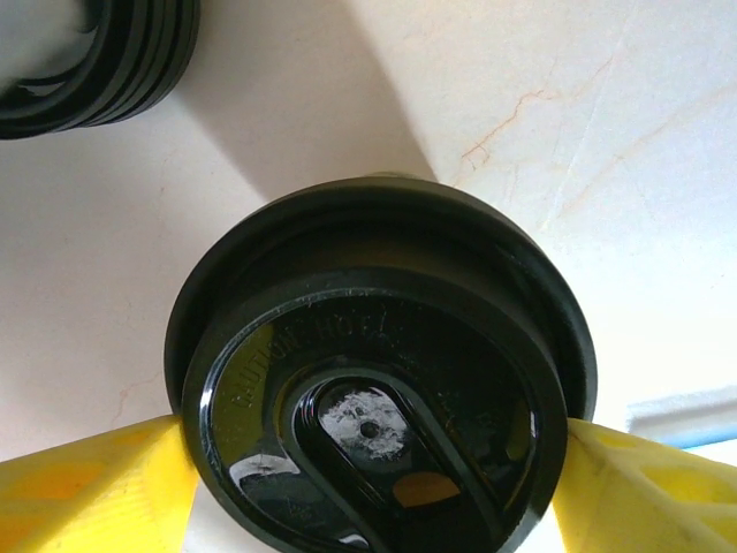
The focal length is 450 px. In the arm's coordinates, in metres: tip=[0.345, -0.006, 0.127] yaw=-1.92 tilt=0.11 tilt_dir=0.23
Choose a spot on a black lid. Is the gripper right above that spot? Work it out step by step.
Black lid: pixel (369, 380)
Going straight down, the gripper lands at: (372, 438)
Offset right in the image ≈ -0.001 m
Offset up in the image ≈ 0.017 m
Image right, in the arm's axes = (cos(yaw), sin(yaw)) = (cos(-1.92), sin(-1.92)) = (-0.342, -0.940)
Image up, in the arm's axes = (-sin(yaw), cos(yaw)) = (0.940, -0.342)
Move = offset right · image right + offset up · image up = -0.001 · (-0.342, -0.940) + 0.017 · (0.940, -0.342) = (0.016, -0.005) m
Target = tip + move = (0.345, -0.006) + (0.016, -0.005) = (0.361, -0.011) m
Length of the move = √(0.016² + (-0.005)²) = 0.017 m
Lined up (within 0.02 m)? 0.017 < 0.02, so yes
